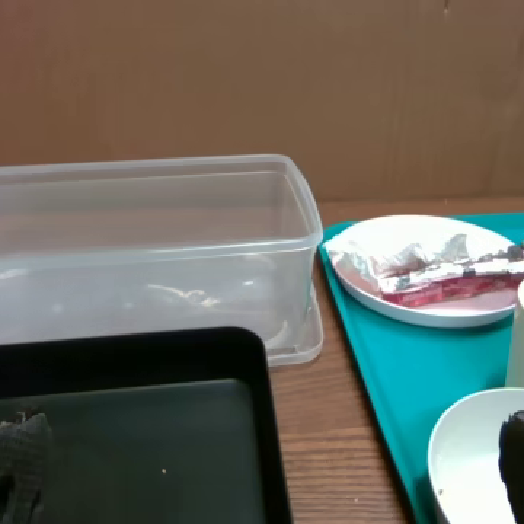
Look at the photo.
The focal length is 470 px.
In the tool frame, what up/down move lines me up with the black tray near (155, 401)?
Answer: down: 15.2 cm
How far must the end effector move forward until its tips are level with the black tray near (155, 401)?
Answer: ~17.6 cm
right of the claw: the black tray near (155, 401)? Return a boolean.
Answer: false
